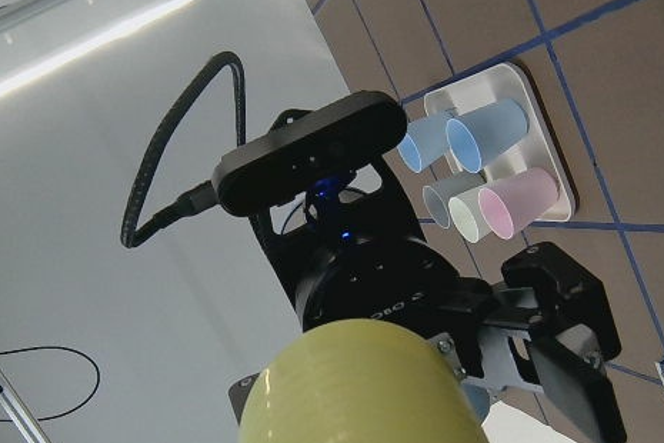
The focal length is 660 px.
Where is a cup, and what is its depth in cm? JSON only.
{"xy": [483, 133], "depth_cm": 83.2}
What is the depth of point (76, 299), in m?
1.854
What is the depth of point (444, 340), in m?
0.243
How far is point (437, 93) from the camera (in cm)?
103.5
